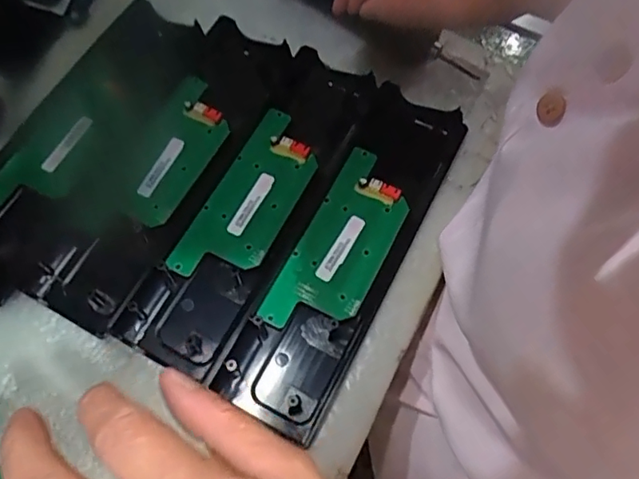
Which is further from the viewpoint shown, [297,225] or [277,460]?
[297,225]

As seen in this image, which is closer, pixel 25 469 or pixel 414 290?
pixel 25 469

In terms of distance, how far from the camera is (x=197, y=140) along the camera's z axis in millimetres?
387

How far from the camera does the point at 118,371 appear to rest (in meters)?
0.334

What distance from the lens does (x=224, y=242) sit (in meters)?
0.355

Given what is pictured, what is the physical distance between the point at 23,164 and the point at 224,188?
0.143 m

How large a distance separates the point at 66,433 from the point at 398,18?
1.022 feet

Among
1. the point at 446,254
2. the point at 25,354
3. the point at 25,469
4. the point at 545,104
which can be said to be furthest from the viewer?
the point at 25,354

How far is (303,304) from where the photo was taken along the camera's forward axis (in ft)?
1.116

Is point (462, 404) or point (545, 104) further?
point (462, 404)

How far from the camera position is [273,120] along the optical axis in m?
0.395

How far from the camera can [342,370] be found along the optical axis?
333mm

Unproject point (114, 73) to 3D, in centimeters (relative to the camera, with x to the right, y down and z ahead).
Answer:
(-14.4, -11.7, 37.9)

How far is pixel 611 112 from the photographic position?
19.2cm

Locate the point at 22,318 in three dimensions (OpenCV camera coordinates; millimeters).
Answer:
(-190, 51, 341)

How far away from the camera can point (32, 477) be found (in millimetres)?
144

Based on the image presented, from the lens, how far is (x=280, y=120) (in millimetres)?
396

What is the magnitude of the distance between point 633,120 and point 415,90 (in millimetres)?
256

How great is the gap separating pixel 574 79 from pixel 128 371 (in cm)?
28.5

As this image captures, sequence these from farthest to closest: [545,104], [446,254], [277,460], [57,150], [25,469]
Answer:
[57,150], [446,254], [545,104], [277,460], [25,469]

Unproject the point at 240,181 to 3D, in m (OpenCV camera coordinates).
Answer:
(-0.054, -0.040, 0.373)

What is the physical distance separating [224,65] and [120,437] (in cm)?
32.2

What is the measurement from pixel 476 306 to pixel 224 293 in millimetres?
169
